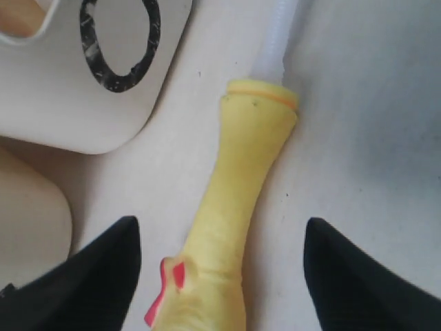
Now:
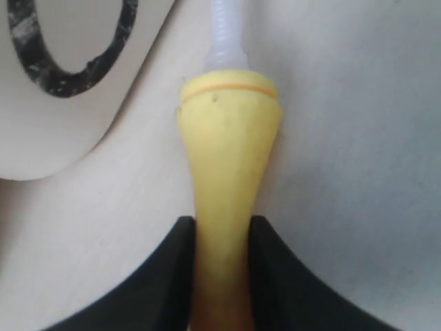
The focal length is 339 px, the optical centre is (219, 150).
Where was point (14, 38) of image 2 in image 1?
[86, 57]
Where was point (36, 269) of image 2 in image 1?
[110, 213]
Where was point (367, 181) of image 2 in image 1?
[324, 128]
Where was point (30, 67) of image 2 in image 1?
[97, 74]
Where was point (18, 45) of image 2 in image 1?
[89, 61]
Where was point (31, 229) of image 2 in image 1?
[104, 187]
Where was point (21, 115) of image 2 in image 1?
[93, 106]
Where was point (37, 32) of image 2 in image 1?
[99, 52]
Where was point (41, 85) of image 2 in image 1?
[104, 85]
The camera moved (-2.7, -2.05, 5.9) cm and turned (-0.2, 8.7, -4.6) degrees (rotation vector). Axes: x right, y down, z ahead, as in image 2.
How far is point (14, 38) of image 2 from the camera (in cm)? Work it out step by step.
In image 1: (86, 57)
Lens distortion: small
Corrected for the turn = (86, 57) rotated by (0.2, -8.7, 4.6) degrees = (31, 35)
Parallax in x = 31 - 14 = 17 px
Pixels from centre = 31 - 219 = -188 px
Depth = (focal length * move right - pixels from centre * move ahead) / parallax = (339 * (-2.7) - (-188) * 5.9) / 17 = (-915.3 - (-1109.2)) / 17 = 193.9 / 17 = 11.4 cm
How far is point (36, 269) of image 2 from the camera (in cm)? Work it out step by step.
In image 1: (110, 213)
Lens distortion: small
Corrected for the turn = (110, 213) rotated by (0.2, -8.7, 4.6) degrees = (45, 204)
Parallax in y = 204 - 269 = -65 px
Pixels from centre = 204 - 150 = 54 px
Depth = (focal length * move down - pixels from centre * move ahead) / parallax = (339 * (-2.05) - 54 * 5.9) / (-65) = (-694.95 - 318.6) / (-65) = -1013.55 / (-65) = 15.6 cm
